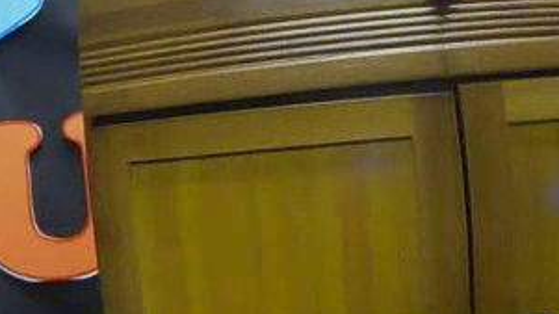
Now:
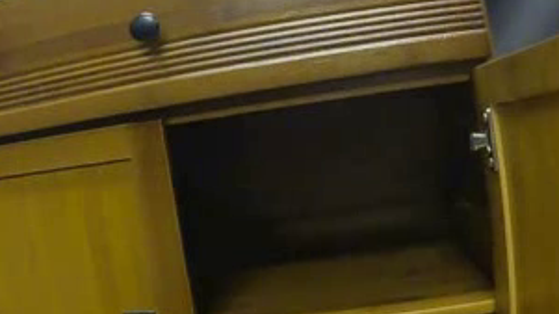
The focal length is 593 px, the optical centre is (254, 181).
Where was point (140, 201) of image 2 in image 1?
[419, 190]
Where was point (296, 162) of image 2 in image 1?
hidden
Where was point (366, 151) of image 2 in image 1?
hidden
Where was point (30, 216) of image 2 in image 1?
[261, 205]
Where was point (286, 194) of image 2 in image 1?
hidden
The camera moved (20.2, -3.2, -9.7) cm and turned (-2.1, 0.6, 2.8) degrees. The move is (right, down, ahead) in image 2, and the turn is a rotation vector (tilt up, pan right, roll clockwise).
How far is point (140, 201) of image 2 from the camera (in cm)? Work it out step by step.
Same point in image 1: (419, 190)
Lens distortion: small
With the camera's turn undone = (419, 190) rotated by (2.1, -0.6, -2.8) degrees = (412, 160)
Disparity in x = 412 - 140 = 272 px
Pixels from centre = 412 - 254 = 158 px
Depth = (focal length * move right - pixels from centre * move ahead) / disparity = (593 * 20.2 - 158 * (-9.7)) / 272 = (11978.6 - (-1532.6)) / 272 = 13511.2 / 272 = 49.7 cm
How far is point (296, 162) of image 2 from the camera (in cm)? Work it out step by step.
Same point in image 1: hidden, so can't triangulate
Depth by eye: about 82.0 cm
